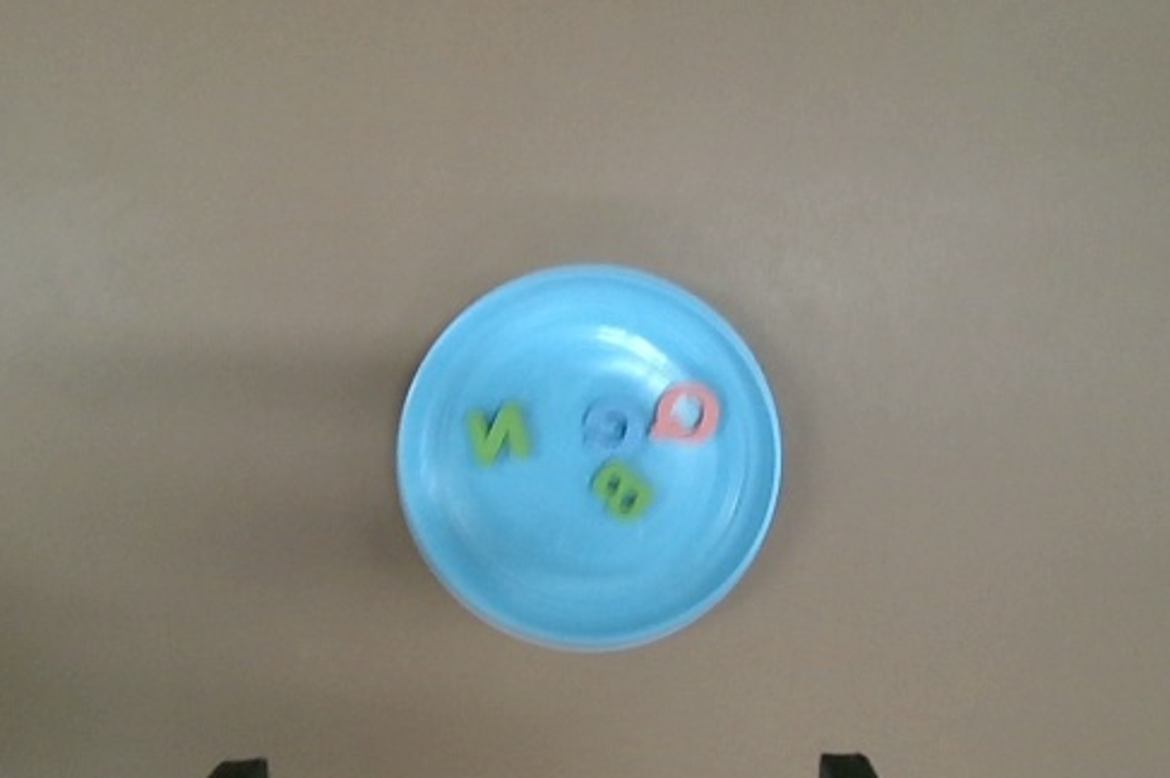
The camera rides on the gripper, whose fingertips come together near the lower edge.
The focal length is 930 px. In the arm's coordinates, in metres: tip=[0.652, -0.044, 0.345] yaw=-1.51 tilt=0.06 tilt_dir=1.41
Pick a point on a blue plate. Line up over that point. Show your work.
Blue plate: pixel (592, 440)
Where the gripper would land: (619, 480)
Gap right in the image ≈ -0.014 m
Gap up in the image ≈ 0.022 m
Image right, in the arm's axes = (cos(yaw), sin(yaw)) = (cos(-1.51), sin(-1.51)) = (0.061, -0.998)
Image up, in the arm's axes = (-sin(yaw), cos(yaw)) = (0.998, 0.061)
Move = gap right · image right + gap up · image up = -0.014 · (0.061, -0.998) + 0.022 · (0.998, 0.061) = (0.021, 0.015) m
Goal = tip + move = (0.652, -0.044) + (0.021, 0.015) = (0.673, -0.029) m
Length of the move = √(0.021² + 0.015²) = 0.026 m
Lined up already (within 0.02 m)? 0.026 ≥ 0.02, so no
